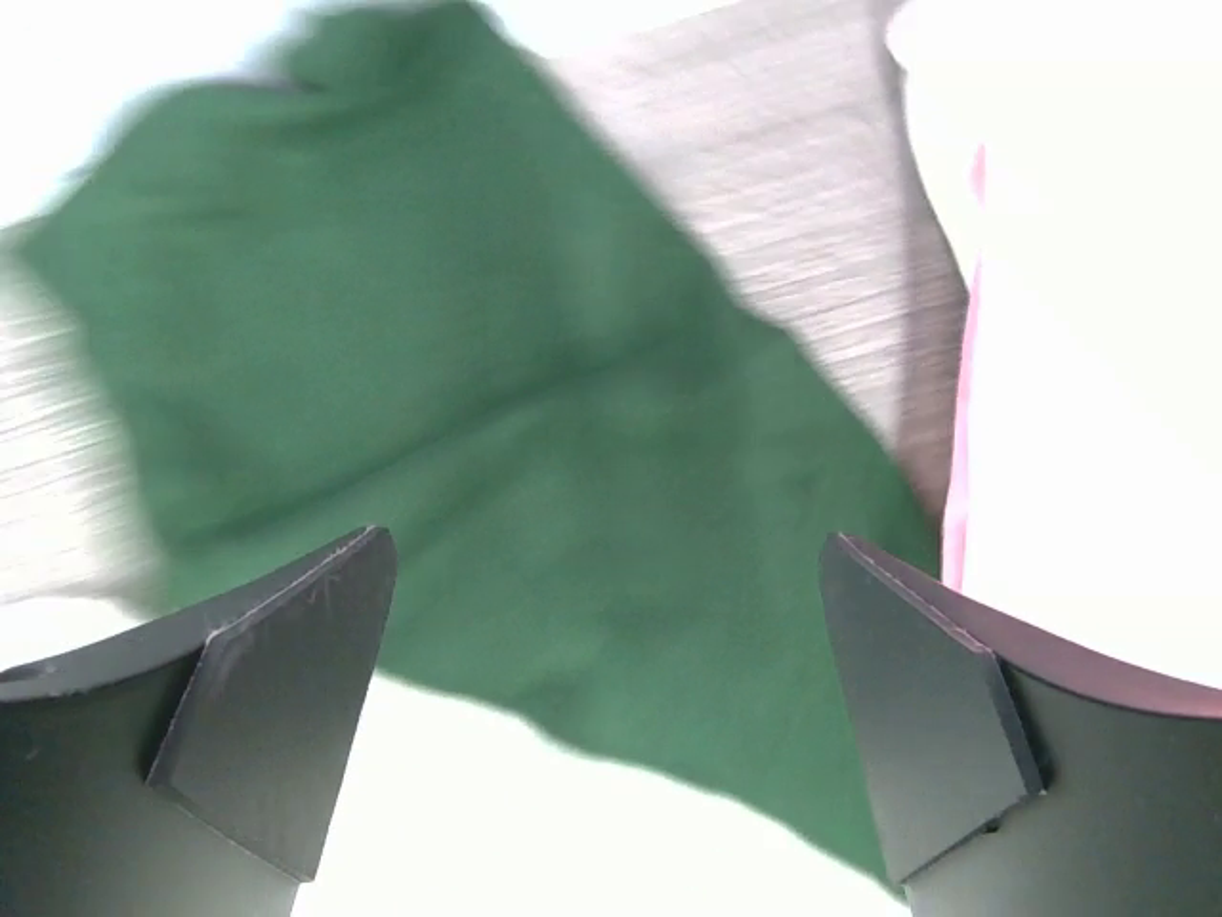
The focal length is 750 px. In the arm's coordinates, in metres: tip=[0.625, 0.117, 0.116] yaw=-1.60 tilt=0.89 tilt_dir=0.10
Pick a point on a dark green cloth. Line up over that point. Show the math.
Dark green cloth: pixel (371, 291)
Going straight down, the gripper lands at: (648, 515)
Error right in the picture ≈ -0.091 m
Error up in the picture ≈ 0.072 m
Picture right, in the arm's axes = (cos(yaw), sin(yaw)) = (cos(-1.60), sin(-1.60)) = (-0.029, -1.000)
Picture up, in the arm's axes = (-sin(yaw), cos(yaw)) = (1.000, -0.029)
Move = error right × picture right + error up × picture up = -0.091 × (-0.029, -1.000) + 0.072 × (1.000, -0.029) = (0.075, 0.089) m
Target = tip + move = (0.625, 0.117) + (0.075, 0.089) = (0.700, 0.206) m
Length of the move = √(0.075² + 0.089²) = 0.116 m
Lined up before moving (within 0.02 m)? 0.116 ≥ 0.02, so no
